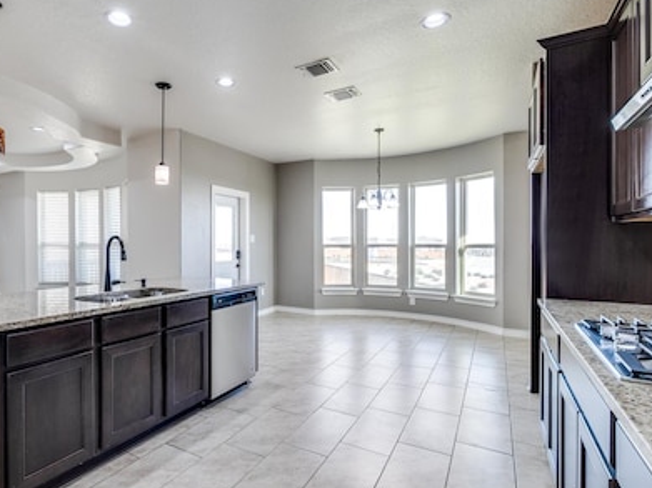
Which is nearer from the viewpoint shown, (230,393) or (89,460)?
(89,460)

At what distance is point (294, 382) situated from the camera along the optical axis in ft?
13.1

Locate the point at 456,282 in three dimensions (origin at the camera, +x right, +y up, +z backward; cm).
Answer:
(191, -60, -695)

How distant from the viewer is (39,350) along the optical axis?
1.89 m

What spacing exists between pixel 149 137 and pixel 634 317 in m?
5.32

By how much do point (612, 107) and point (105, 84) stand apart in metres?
3.94

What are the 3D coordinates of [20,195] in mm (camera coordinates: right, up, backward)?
(-6011, 952, -7414)

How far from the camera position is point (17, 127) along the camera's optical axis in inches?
189

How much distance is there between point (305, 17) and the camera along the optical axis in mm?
2878

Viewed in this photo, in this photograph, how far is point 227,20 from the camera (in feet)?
9.31

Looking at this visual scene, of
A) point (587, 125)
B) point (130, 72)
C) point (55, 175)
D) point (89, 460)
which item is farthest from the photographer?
point (55, 175)

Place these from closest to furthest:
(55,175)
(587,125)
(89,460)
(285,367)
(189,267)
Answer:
(89,460)
(587,125)
(285,367)
(189,267)
(55,175)

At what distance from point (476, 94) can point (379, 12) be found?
2067 mm

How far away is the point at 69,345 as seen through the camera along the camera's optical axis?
2056 millimetres

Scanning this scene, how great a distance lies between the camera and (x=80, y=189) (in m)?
7.19

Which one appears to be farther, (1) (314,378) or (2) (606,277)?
(1) (314,378)

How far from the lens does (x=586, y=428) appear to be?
1.63 metres

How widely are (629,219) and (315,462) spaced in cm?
230

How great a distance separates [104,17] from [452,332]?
575cm

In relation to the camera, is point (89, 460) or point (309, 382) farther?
point (309, 382)

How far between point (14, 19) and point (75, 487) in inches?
118

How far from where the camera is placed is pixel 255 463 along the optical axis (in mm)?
2473

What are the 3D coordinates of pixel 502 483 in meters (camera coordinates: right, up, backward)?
(0.93, -1.32, -2.50)
